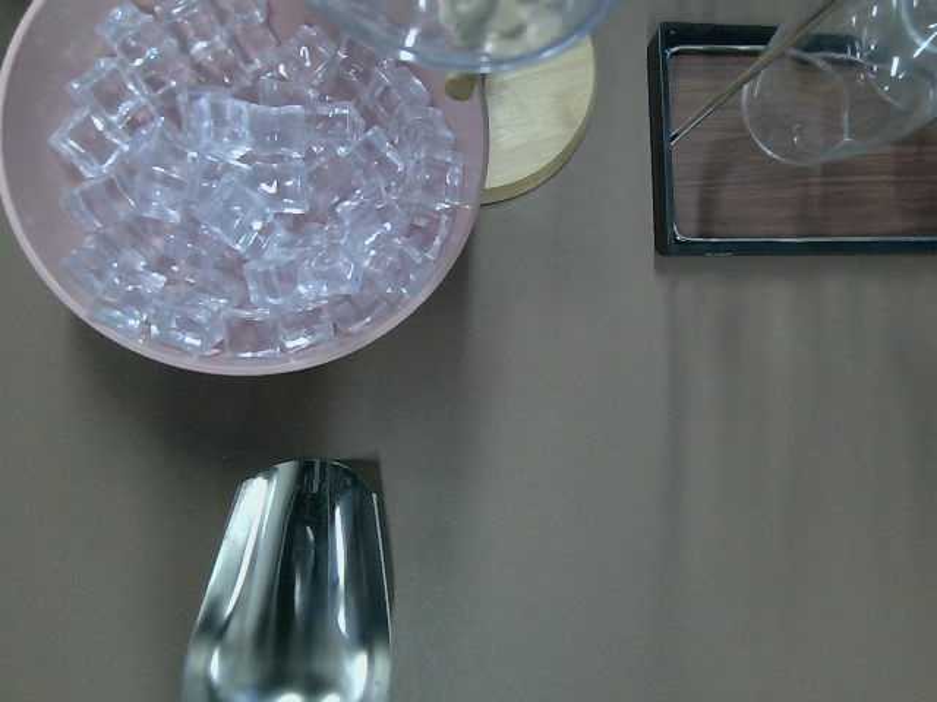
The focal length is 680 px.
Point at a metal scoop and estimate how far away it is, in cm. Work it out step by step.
Location: (295, 617)
Edges: (210, 581), (385, 581)
Span in the image = 385 - 210 = 175 px
Real span ≈ 8.5 cm
Distance from the camera = focal length · real span / span in the image = 680 · 8.5 / 175 = 33.0 cm
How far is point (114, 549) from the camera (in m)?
0.350
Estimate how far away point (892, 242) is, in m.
0.400
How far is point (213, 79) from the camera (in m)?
0.317
